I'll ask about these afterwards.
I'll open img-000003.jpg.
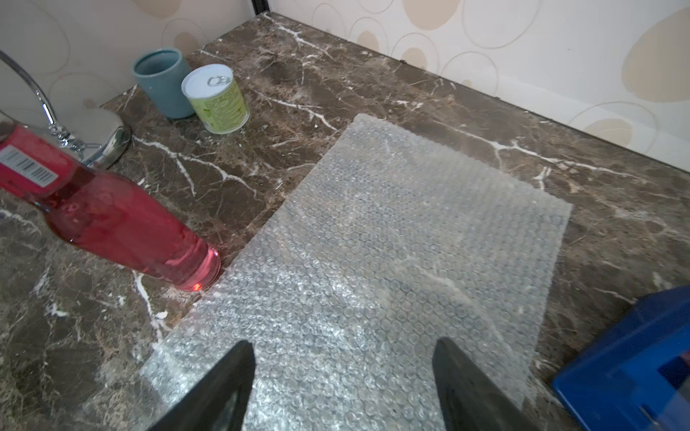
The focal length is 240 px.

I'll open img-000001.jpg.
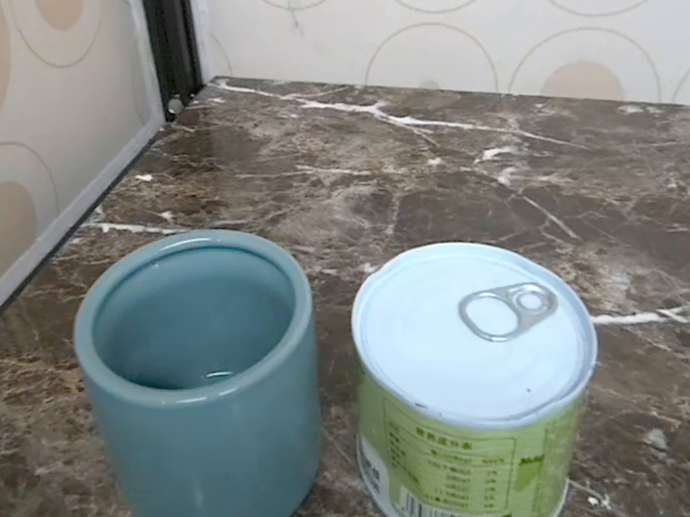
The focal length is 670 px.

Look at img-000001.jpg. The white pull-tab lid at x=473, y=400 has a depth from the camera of 191 millimeters.
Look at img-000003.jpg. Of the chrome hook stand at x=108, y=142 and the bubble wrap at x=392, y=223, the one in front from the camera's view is the bubble wrap.
